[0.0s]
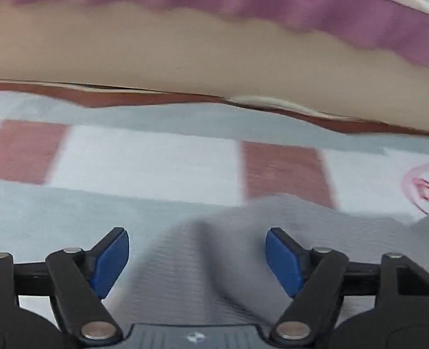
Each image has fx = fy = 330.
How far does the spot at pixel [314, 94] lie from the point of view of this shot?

around 11.7 inches

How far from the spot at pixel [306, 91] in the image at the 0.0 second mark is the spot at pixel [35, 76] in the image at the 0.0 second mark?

around 10.4 inches

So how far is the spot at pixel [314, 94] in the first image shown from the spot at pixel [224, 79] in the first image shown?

around 3.4 inches

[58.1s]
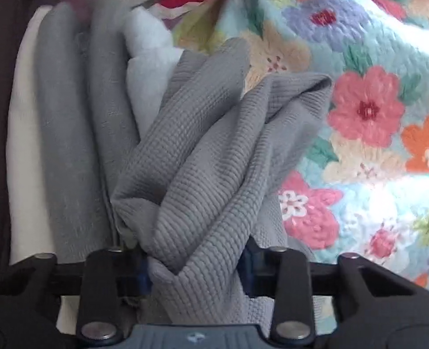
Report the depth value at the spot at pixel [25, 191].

around 6.7 inches

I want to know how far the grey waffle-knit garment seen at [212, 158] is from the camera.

around 5.0 inches

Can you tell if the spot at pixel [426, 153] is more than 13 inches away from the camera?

yes

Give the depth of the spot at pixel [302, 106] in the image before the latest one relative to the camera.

around 11.3 inches

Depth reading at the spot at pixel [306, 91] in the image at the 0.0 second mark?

around 11.6 inches

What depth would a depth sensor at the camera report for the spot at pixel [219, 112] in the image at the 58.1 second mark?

around 5.8 inches

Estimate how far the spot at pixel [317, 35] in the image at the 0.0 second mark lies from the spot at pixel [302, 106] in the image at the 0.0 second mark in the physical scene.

around 2.6 inches

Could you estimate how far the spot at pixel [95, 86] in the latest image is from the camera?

around 6.9 inches

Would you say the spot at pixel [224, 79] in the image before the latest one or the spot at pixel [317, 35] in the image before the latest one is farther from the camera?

the spot at pixel [224, 79] in the image before the latest one

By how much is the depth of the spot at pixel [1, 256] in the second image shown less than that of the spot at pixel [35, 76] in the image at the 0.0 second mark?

4.5 inches

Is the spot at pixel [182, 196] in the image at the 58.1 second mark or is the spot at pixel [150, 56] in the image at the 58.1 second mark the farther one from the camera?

the spot at pixel [150, 56] in the image at the 58.1 second mark

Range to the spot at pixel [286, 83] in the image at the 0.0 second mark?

around 11.5 inches

